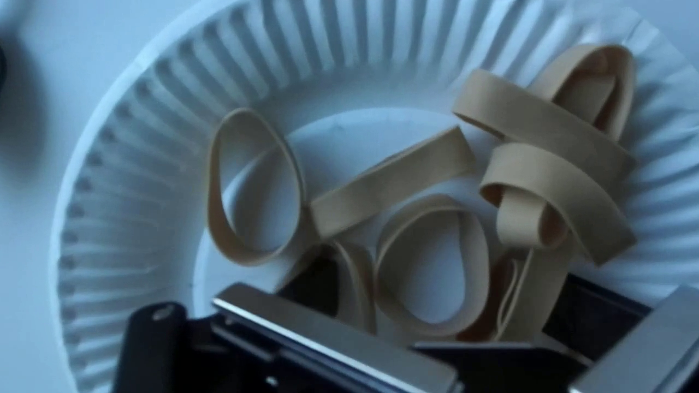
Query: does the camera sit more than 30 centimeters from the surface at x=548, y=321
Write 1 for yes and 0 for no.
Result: 0
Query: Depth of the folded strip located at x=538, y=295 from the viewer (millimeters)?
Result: Approximately 121 millimeters.
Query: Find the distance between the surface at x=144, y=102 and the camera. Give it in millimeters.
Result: Somewhere near 124 millimeters.
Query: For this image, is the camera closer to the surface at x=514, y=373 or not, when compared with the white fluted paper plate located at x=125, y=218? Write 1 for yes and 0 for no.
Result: 1
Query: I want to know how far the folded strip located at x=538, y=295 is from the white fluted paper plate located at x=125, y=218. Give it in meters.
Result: roughly 0.135 meters
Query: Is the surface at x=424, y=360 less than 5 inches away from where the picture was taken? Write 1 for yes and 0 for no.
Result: 1
